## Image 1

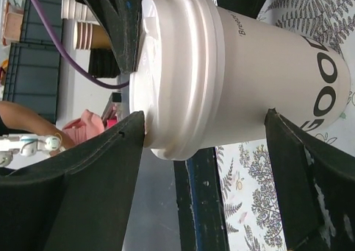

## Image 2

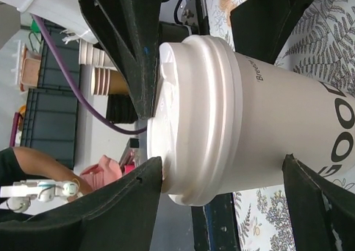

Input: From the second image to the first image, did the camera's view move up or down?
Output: Down
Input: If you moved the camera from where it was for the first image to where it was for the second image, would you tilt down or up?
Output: Up
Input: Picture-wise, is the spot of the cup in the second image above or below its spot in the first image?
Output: Below
